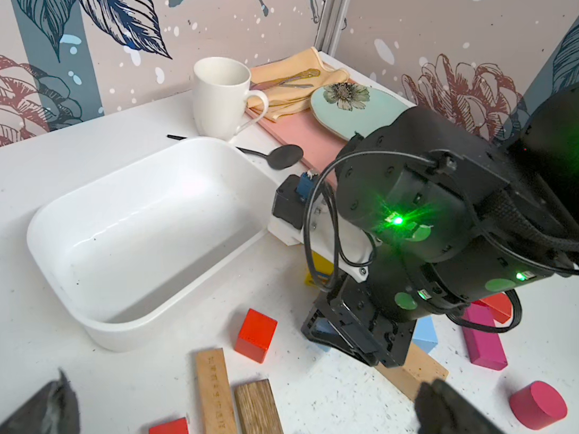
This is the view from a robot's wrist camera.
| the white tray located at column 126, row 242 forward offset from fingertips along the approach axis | 27.5 centimeters. |
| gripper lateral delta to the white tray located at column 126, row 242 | Left: 13.1 centimeters. |
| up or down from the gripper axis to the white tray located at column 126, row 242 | Down. |
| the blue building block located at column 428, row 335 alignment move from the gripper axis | Right: 17.7 centimeters and down: 18.2 centimeters. |
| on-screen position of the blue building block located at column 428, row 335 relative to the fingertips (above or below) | Above. |
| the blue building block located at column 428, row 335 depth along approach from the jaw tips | 18.6 centimeters. |
